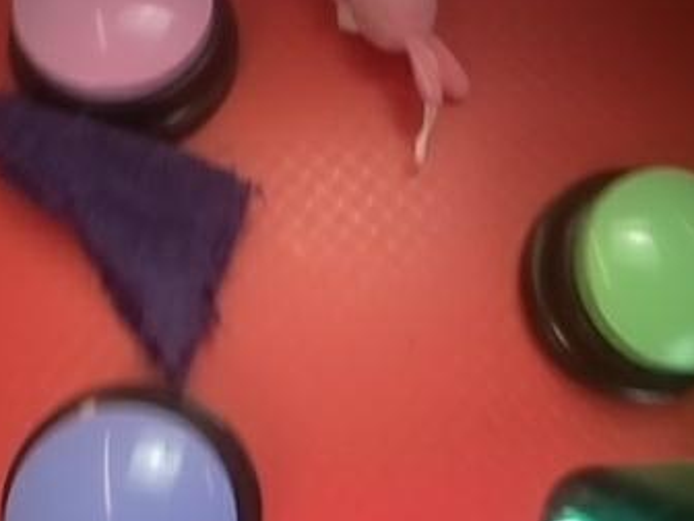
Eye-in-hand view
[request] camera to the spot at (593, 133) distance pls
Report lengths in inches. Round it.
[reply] 11in.
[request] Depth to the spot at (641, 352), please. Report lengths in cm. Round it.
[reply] 24cm.
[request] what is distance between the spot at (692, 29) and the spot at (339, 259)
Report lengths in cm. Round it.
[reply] 19cm.
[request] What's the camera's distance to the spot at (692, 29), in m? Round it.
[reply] 0.31m.
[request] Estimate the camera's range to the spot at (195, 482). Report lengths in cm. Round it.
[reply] 20cm.
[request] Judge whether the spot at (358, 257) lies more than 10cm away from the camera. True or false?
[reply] True.
